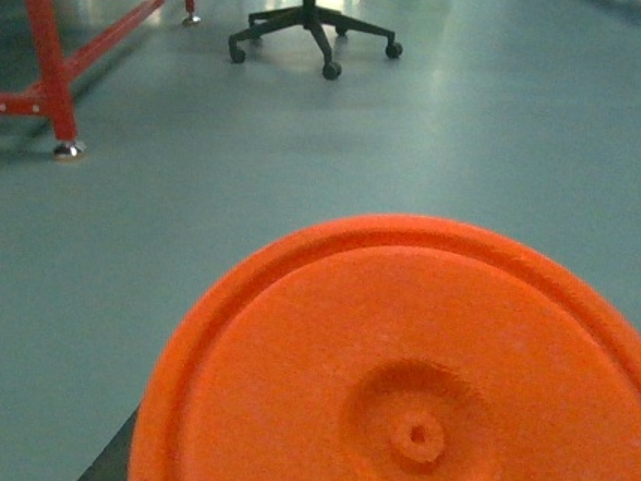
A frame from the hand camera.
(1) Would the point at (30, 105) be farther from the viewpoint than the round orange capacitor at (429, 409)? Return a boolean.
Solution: True
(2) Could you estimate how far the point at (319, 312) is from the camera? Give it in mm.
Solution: 70 mm
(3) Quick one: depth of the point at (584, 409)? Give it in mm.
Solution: 69 mm
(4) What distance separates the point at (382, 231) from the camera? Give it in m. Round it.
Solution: 0.07 m
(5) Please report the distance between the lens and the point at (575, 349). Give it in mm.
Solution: 70 mm
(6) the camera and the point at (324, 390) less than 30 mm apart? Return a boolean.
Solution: False
